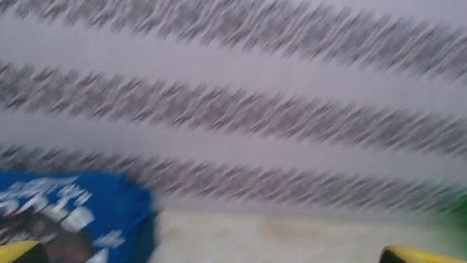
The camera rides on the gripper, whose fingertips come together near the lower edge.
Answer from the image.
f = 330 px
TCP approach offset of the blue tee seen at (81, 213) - 28.0 cm
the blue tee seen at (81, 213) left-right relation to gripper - left
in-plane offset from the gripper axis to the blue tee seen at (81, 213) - 17.3 cm left, 20.9 cm down
